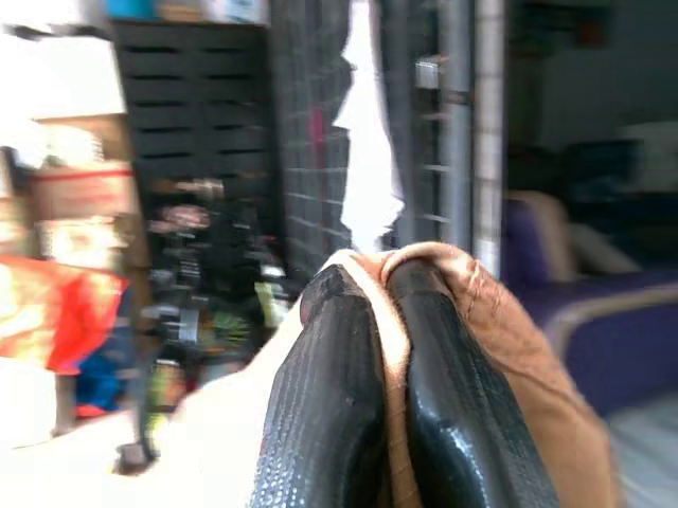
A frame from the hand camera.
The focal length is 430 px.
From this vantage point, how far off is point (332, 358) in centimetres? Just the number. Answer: 6.3
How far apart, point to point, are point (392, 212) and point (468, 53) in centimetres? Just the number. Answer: 41.9
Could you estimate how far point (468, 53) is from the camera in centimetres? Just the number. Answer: 94.8
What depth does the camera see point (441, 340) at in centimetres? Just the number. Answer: 6.6
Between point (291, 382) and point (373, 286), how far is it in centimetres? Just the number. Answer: 2.6
